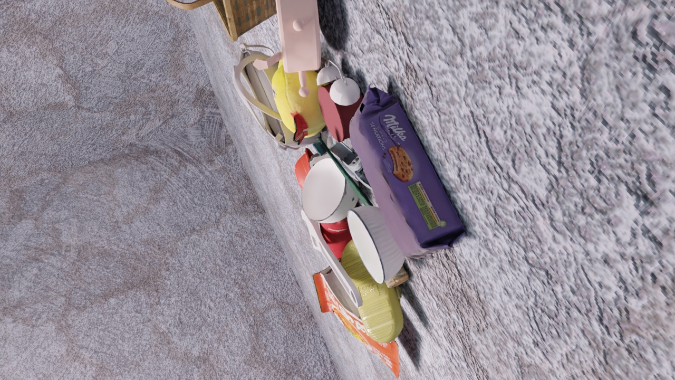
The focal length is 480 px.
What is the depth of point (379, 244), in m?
0.687
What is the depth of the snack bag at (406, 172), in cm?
57.2
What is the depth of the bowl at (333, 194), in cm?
84.4
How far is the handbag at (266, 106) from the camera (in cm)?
85.8
